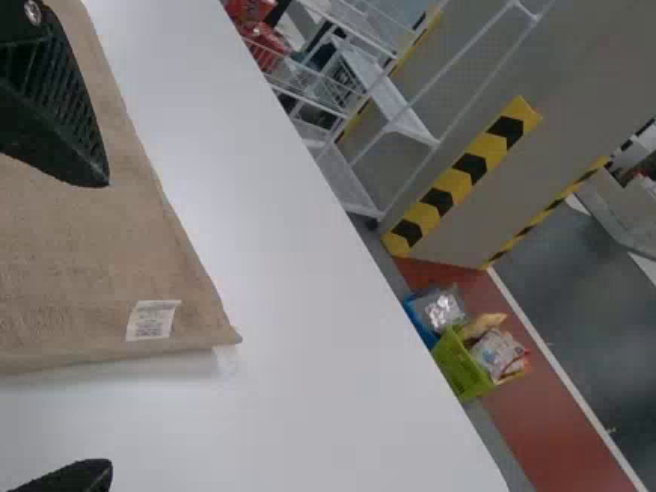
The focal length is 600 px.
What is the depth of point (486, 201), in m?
2.523
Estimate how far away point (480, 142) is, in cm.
227.4
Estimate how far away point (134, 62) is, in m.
0.537
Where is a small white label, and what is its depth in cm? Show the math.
Location: (153, 317)
Edges: (128, 320), (172, 320)
Size in pixels = 172 - 128 = 44 px
Real size ≈ 2.6 cm
Depth = focal length · real size / size in pixels = 600 · 2.6 / 44 = 35.5 cm
